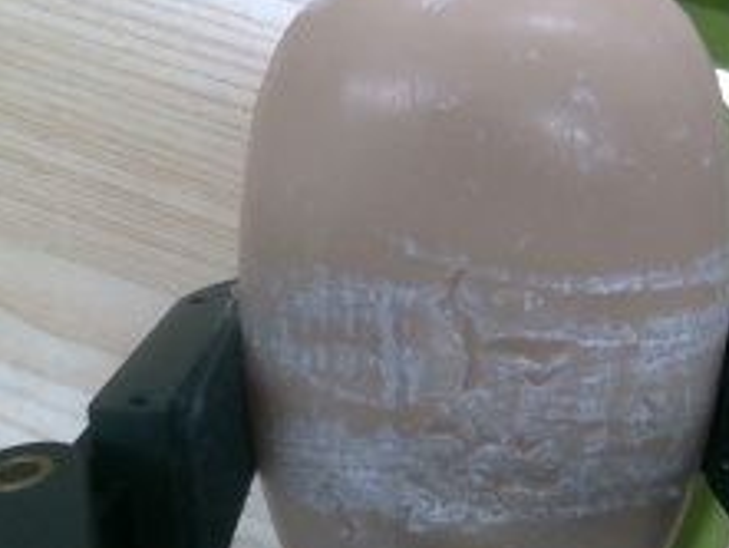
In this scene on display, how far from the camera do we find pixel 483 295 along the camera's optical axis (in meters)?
0.07

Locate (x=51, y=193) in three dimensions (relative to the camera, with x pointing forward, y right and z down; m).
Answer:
(0.177, -0.073, -0.019)

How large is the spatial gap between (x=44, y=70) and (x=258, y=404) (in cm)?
12.5

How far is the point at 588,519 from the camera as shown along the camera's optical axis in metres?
0.08

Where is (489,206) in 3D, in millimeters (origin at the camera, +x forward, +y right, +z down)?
(68, 12, -6)

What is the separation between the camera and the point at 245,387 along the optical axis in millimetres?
83

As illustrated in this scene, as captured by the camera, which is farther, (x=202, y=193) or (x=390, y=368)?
(x=202, y=193)

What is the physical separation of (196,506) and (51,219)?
12.8 centimetres

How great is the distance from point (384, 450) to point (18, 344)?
0.14 metres

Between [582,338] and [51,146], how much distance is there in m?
0.15

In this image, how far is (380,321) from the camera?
7.2 cm

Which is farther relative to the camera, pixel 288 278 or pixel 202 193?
pixel 202 193

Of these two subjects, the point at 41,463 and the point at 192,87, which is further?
the point at 192,87

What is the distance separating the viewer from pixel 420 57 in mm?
67

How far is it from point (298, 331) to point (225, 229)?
10.0 cm

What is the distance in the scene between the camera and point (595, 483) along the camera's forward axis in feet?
0.25

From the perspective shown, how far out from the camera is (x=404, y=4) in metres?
0.07

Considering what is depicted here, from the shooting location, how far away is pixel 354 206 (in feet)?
0.23

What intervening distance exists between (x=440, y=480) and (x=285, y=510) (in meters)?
0.02

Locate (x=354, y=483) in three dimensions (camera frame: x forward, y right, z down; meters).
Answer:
(0.076, -0.001, 0.023)

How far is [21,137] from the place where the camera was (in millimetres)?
176
